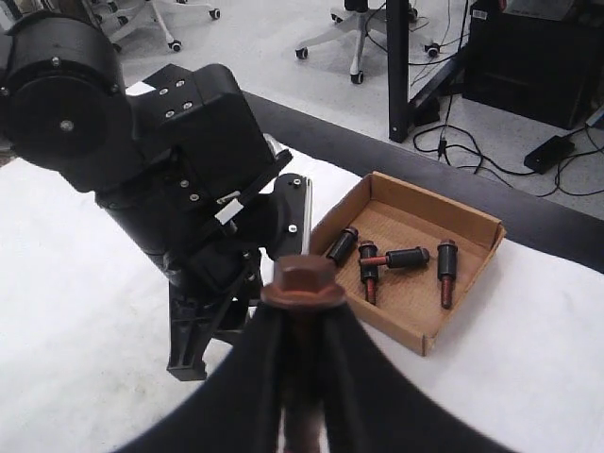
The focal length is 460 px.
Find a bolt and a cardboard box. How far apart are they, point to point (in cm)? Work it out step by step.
Bolt: at (447, 249), depth ≈ 47.1 cm
Cardboard box: at (393, 212), depth ≈ 53.9 cm
Gap in the image plane ≈ 5.5 cm
Depth gap = 53.9 − 47.1 = 6.8 cm
Straight-line distance = √(gap in the image plane² + depth gap²) = √(5.5² + 6.8²) = 8.7 cm
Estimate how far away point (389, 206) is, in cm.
54.5
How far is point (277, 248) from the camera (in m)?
0.298
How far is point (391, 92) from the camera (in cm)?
154.5
